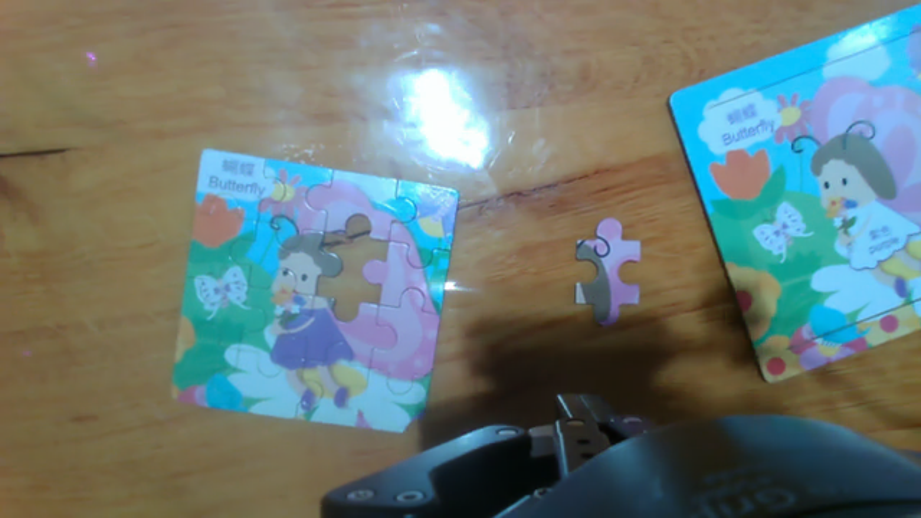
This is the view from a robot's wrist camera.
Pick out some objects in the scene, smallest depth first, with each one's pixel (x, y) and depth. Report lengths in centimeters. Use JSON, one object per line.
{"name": "pink puzzle piece", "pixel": [343, 200], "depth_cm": 30.8}
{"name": "butterfly picture board", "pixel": [258, 335], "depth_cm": 31.0}
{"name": "pink puzzle piece", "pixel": [396, 275], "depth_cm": 31.1}
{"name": "pink puzzle piece", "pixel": [364, 334], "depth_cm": 31.2}
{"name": "pink puzzle piece", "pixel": [416, 330], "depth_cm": 31.3}
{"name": "butterfly picture board", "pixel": [805, 163], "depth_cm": 31.3}
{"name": "pink puzzle piece", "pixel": [606, 292], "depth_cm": 31.5}

